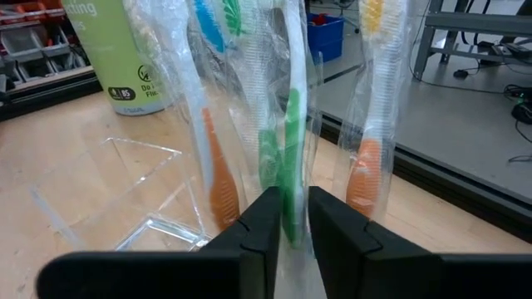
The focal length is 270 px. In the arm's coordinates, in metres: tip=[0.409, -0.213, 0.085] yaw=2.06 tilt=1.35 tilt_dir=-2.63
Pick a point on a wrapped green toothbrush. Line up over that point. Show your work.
Wrapped green toothbrush: pixel (291, 124)
Where the gripper would land: (293, 196)
Error right in the image ≈ 0.001 m
Error up in the image ≈ 0.005 m
Image right, in the arm's axes = (cos(yaw), sin(yaw)) = (cos(2.06), sin(2.06)) = (-0.470, 0.883)
Image up, in the arm's axes = (-sin(yaw), cos(yaw)) = (-0.883, -0.470)
Move = error right · image right + error up · image up = 0.001 · (-0.470, 0.883) + 0.005 · (-0.883, -0.470) = (-0.005, -0.001) m
Goal = tip + move = (0.409, -0.213) + (-0.005, -0.001) = (0.404, -0.214) m
Distance to move = √((-0.005)² + (-0.001)²) = 0.005 m
Lined up before the move (within 0.02 m)? 0.005 < 0.02, so yes
